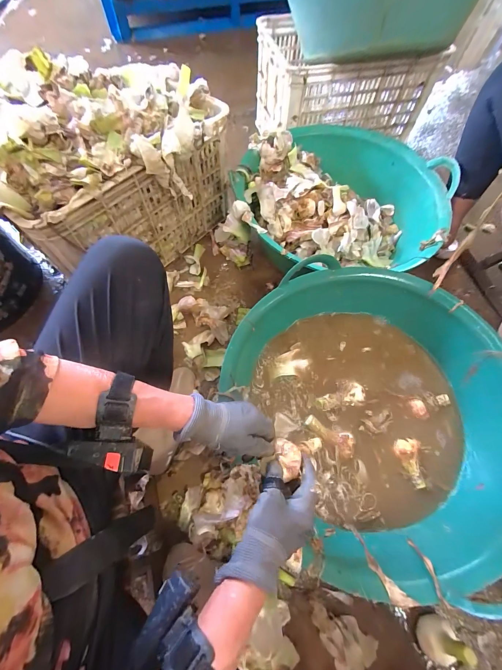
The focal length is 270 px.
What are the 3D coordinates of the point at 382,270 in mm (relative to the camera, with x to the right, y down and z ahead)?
(290, -143, 594)

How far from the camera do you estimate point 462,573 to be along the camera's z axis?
0.38m

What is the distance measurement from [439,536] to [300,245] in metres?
0.66

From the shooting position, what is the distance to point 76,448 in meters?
0.28

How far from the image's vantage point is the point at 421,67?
0.83 meters

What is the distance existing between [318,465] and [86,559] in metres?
0.40

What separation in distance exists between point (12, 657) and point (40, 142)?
72.8 centimetres

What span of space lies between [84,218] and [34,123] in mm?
171

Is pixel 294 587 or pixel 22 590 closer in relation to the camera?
pixel 22 590

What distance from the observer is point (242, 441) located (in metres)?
0.31

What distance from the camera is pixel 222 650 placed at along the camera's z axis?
0.22m

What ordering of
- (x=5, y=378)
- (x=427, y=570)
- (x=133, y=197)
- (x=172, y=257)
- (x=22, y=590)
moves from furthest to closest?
(x=172, y=257) > (x=133, y=197) > (x=427, y=570) > (x=5, y=378) > (x=22, y=590)

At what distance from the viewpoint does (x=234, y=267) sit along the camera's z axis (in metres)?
0.82

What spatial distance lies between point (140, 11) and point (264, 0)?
68.8 cm

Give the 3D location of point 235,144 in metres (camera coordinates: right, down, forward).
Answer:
(-0.073, -0.872, 1.229)

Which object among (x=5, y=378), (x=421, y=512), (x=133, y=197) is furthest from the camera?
(x=133, y=197)

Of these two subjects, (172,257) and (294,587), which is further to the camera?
(172,257)

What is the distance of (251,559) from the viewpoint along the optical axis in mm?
256

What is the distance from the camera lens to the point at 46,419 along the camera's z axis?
0.890 ft

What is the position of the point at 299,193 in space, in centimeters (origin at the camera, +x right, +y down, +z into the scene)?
(13.6, -39.8, 75.8)

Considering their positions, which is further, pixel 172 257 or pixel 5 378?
pixel 172 257

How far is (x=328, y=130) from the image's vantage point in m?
0.85

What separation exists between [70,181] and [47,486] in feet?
1.69
